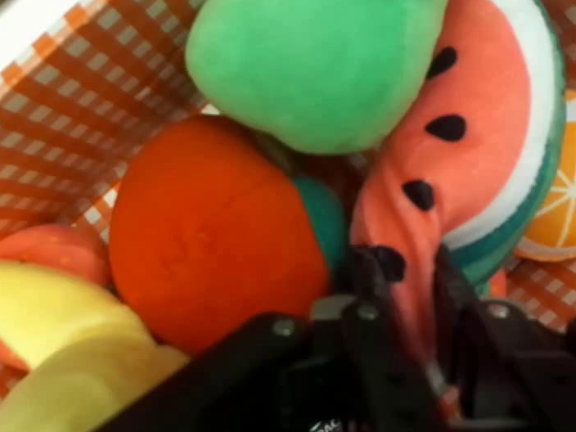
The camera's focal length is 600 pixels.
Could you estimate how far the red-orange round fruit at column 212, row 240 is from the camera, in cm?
16.7
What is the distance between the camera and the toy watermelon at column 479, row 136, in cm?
15.6
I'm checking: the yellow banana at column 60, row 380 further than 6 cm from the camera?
Yes
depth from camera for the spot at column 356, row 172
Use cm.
20.0
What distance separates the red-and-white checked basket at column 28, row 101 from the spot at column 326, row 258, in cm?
9.0
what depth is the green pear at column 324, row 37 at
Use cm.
14.2
